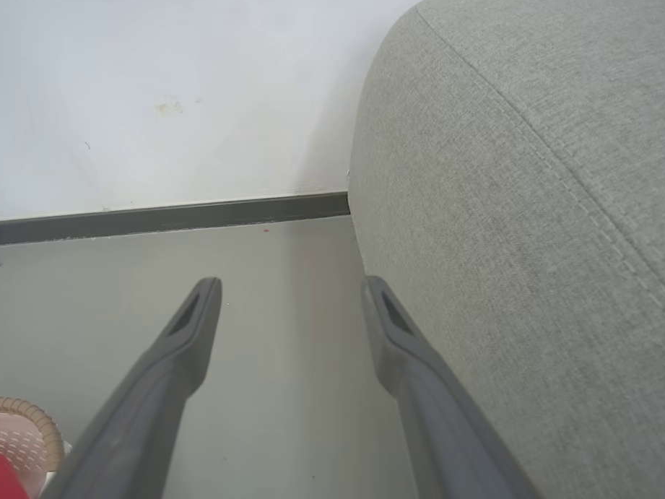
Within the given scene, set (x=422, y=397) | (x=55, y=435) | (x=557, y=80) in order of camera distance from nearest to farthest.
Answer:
(x=422, y=397)
(x=557, y=80)
(x=55, y=435)

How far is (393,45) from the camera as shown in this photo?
311 mm

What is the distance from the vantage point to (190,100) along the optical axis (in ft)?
1.42

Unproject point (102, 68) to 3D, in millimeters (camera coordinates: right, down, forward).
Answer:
(-267, -212, 392)

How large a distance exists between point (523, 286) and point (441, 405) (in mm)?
98

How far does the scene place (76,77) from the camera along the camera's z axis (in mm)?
394

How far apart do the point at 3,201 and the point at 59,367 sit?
11.56 inches

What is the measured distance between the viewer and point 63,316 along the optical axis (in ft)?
1.52

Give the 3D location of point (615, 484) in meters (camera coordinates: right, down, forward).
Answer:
(0.084, 0.069, 0.098)

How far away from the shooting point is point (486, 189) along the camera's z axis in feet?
0.57

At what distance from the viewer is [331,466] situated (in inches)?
13.89

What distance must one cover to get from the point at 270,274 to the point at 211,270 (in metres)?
0.09

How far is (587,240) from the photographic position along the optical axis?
12.7 cm

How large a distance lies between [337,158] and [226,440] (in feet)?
1.32

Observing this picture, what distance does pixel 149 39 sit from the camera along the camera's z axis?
0.38 metres

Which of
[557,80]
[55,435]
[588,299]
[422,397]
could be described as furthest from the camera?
[55,435]

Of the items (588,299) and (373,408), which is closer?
(588,299)

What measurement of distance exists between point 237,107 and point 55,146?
262 mm

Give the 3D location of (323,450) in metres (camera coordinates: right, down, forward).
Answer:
(-0.010, 0.220, 0.363)

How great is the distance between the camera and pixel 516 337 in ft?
0.47

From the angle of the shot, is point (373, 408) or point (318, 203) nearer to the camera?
point (373, 408)

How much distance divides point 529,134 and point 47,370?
0.56m

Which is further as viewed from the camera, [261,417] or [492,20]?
[261,417]
